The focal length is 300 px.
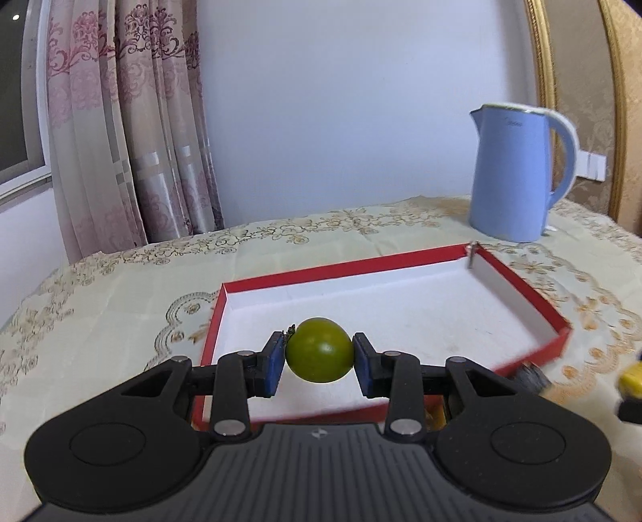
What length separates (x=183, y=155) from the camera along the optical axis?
36.70 inches

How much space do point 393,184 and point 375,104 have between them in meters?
0.308

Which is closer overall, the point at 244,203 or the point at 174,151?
the point at 174,151

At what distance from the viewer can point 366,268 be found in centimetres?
34.5

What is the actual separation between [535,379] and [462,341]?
9.2 centimetres

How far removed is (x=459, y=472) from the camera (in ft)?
0.144

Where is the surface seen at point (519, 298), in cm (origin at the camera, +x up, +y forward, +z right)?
(-3.3, 26.9, 21.4)

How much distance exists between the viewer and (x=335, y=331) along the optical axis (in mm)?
136

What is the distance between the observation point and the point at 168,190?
794mm

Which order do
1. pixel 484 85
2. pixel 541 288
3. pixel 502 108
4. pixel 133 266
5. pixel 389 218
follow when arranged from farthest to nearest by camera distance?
pixel 484 85 → pixel 389 218 → pixel 133 266 → pixel 502 108 → pixel 541 288

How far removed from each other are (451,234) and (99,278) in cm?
61.8

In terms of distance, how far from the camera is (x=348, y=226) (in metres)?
0.529

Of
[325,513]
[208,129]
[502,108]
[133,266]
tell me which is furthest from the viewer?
[208,129]

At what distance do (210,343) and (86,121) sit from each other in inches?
28.97

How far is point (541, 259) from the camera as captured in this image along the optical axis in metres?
0.368

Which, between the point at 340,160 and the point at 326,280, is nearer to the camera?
the point at 326,280

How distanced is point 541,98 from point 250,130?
1.078 m

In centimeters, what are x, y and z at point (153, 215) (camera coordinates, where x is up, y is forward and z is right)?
(15.2, 78.9, -49.4)

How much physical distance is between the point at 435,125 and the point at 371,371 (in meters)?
1.065

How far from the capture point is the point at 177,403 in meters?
0.071

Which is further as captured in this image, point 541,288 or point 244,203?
point 244,203

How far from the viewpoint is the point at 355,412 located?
0.560 ft

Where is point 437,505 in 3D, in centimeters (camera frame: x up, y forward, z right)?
(-4.2, 3.7, 2.1)
